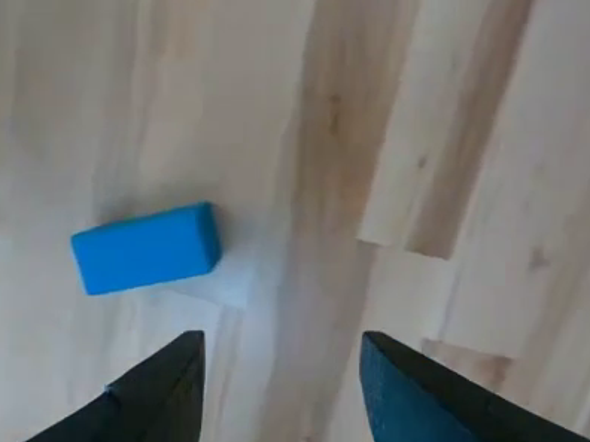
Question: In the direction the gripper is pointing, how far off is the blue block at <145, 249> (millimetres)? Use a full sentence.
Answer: The forward offset of the blue block at <145, 249> from the gripper's fingertips along the tool axis is 103 millimetres.

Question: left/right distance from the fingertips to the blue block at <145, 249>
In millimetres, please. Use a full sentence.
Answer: Compared with the fingertips, the blue block at <145, 249> sits off to the side by 54 millimetres left.

